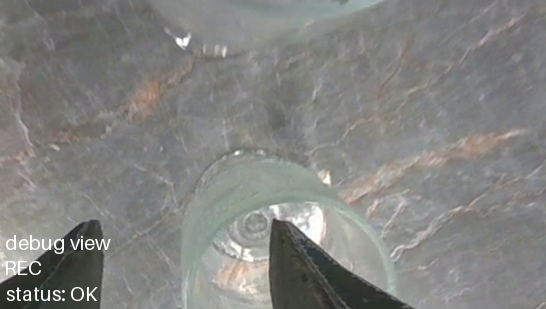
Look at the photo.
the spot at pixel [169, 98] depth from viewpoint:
286 mm.
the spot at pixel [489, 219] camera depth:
322 mm.
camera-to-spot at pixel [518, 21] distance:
306 mm.
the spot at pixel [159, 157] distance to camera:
291 mm.
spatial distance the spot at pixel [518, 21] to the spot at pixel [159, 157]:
184 mm.
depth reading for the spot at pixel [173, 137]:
290 mm.
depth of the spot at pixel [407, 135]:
307 mm.
